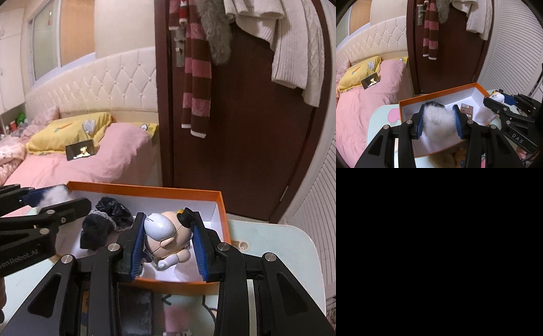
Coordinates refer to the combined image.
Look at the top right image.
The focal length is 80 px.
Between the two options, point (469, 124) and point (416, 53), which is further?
point (416, 53)

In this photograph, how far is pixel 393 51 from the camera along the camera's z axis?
23.81 inches

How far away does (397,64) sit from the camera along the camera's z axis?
1.897ft

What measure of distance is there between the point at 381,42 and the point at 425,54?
1.564 ft

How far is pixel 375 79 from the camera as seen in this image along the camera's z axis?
1.419 ft

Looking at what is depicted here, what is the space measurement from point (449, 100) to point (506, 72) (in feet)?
2.085

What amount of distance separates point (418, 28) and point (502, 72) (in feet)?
2.716

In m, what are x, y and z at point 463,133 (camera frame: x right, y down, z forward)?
(0.023, 0.044, 0.063)

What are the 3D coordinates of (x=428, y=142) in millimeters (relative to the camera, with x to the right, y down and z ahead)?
(-25, 129, 151)

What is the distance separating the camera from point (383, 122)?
0.175m

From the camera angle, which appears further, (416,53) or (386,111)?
(416,53)

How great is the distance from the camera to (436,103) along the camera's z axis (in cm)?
20.0

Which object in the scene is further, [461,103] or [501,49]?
[501,49]

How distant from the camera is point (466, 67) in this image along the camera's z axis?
79.2 cm

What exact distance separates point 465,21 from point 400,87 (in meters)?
0.737

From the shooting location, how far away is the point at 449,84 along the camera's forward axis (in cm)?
93.9

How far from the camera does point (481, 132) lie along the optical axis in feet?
0.202
